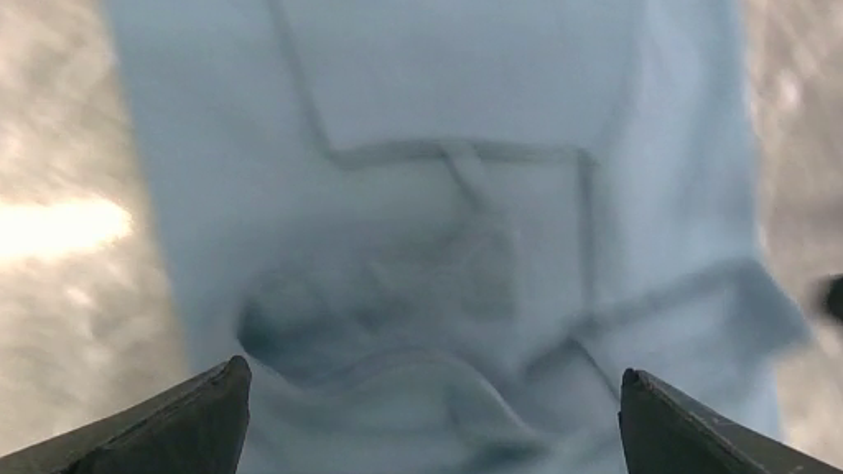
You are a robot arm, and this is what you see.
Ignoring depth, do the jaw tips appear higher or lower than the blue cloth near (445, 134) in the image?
Lower.

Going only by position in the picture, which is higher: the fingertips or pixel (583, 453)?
The fingertips.

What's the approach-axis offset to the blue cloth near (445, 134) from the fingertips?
About 5.4 inches.

